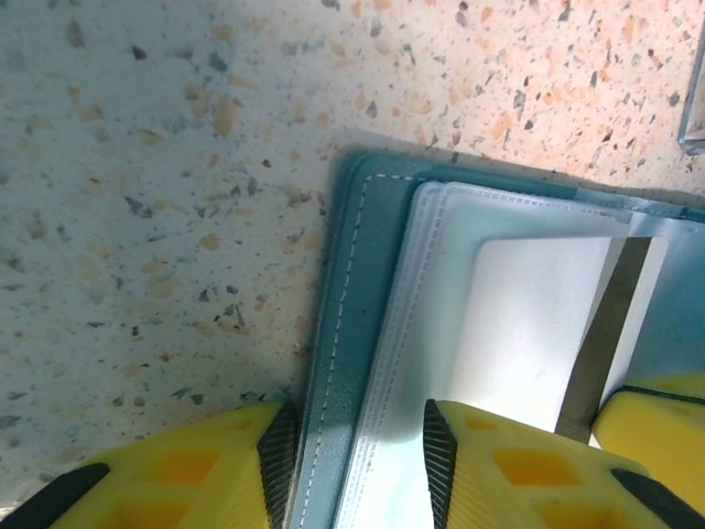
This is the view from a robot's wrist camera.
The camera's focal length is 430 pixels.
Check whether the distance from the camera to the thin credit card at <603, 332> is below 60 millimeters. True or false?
false
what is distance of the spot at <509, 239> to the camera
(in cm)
That's 9.2 centimeters.
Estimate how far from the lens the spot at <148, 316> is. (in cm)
7.0 centimeters, roughly.
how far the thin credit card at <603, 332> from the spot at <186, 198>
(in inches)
My estimate is 4.3 inches.
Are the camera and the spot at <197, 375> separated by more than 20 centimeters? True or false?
false
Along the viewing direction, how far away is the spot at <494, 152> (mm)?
I'd estimate 88 millimeters.
